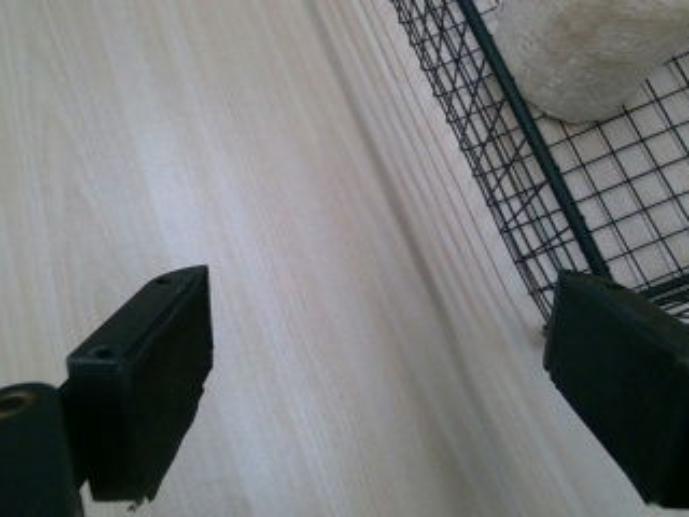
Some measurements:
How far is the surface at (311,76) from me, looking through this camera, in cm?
about 21.2 cm
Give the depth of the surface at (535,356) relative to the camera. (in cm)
about 18.4 cm
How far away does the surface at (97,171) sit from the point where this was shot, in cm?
about 21.9 cm
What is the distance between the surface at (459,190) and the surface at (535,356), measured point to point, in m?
about 0.073 m
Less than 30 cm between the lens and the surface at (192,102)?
yes
